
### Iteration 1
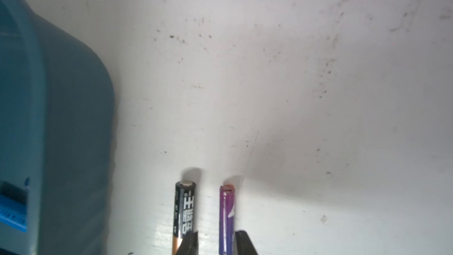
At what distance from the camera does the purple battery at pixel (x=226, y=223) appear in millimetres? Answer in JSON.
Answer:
{"value_mm": 127}

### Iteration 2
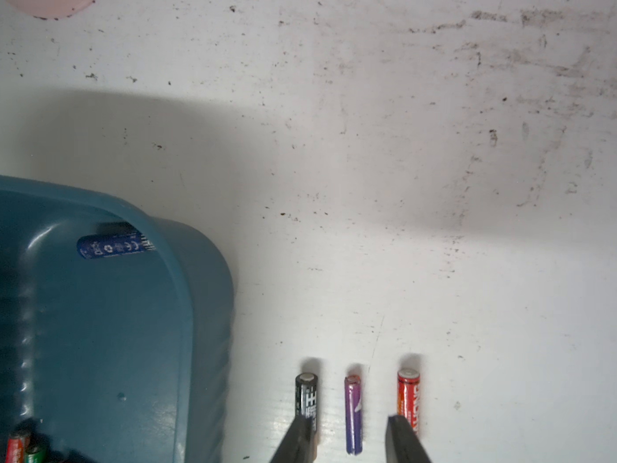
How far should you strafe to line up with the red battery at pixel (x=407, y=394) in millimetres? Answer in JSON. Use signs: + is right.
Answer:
{"right_mm": 36}
